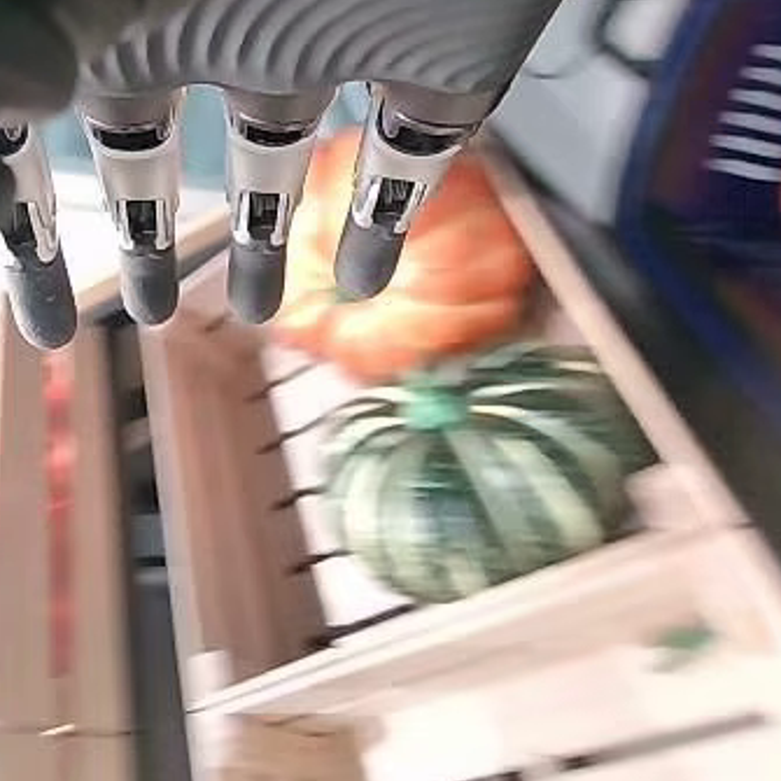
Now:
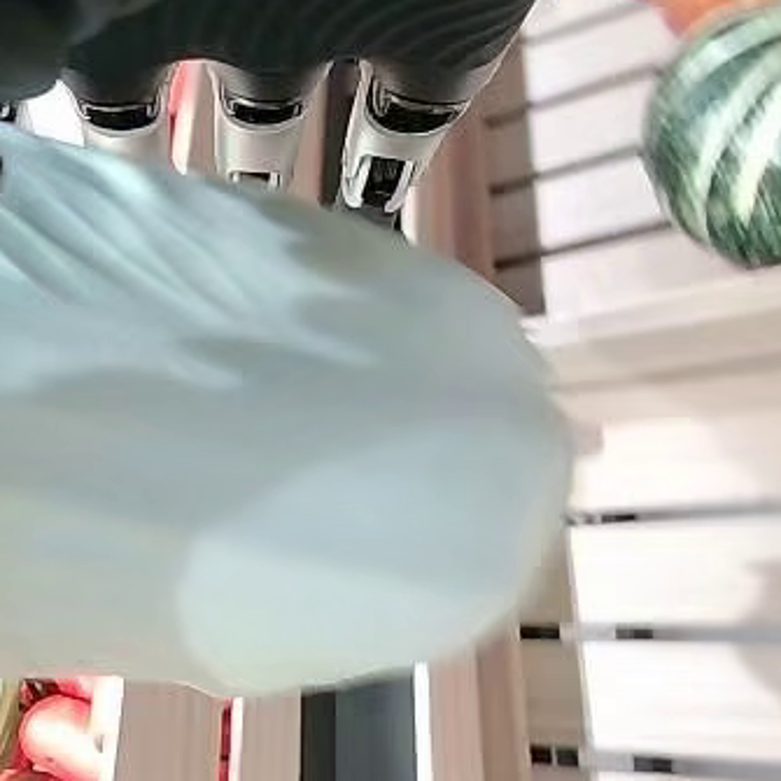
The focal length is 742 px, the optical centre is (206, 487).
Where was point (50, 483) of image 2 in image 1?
out of view
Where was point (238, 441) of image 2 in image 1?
out of view
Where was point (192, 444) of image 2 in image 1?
out of view
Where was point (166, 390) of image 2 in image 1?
out of view
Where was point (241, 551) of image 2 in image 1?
out of view
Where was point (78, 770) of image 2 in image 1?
out of view
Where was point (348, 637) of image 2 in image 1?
out of view
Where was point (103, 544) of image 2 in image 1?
out of view
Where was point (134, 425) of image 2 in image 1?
out of view
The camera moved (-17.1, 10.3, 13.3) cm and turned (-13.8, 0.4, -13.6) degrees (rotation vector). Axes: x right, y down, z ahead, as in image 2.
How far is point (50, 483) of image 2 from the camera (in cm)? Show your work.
In image 1: out of view, so can't triangulate
Estimated depth ≈ 9.1 cm
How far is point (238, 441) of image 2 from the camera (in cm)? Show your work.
In image 1: out of view, so can't triangulate
Estimated depth ≈ 10.1 cm
